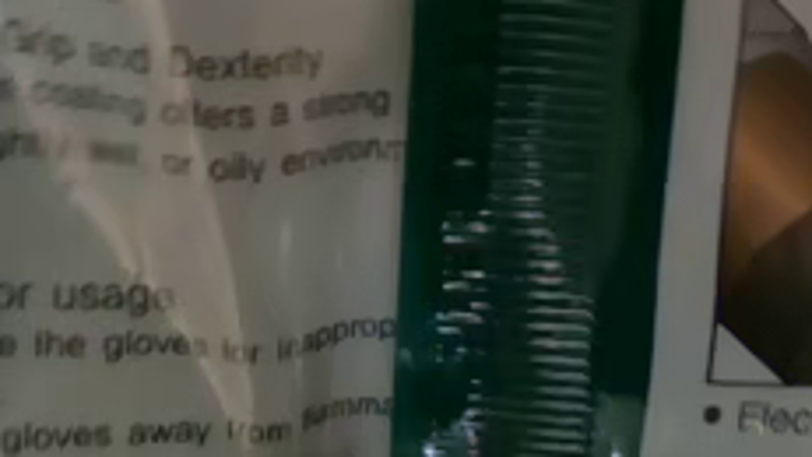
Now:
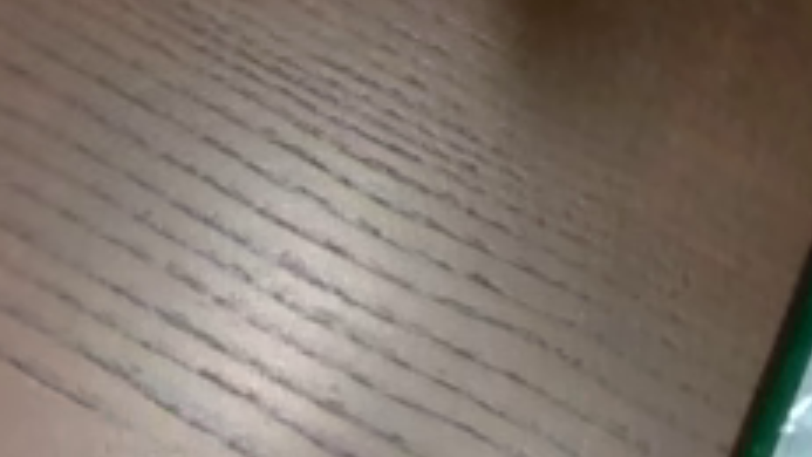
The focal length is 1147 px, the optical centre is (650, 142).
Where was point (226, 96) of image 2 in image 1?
out of view
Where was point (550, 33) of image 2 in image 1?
out of view
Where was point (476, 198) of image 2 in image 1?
out of view
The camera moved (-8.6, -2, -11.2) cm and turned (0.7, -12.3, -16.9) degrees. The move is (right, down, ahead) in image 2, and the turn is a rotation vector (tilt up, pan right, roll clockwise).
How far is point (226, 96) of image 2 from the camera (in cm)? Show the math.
In image 1: out of view, so can't triangulate
Estimated depth ~ 19.6 cm
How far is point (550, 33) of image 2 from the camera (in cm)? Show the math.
In image 1: out of view, so can't triangulate
Estimated depth ~ 19.6 cm
